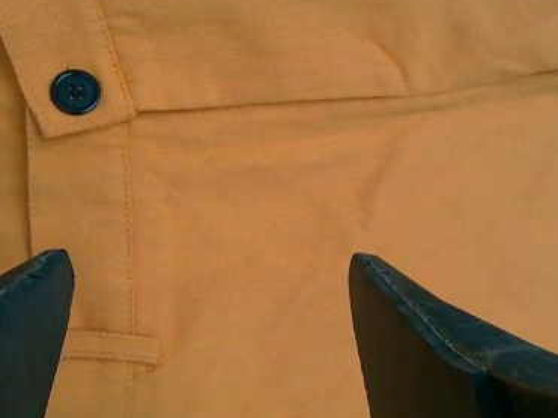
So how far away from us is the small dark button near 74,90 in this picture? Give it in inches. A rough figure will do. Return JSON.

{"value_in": 10}

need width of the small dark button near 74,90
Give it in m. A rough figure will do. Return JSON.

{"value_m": 0.02}

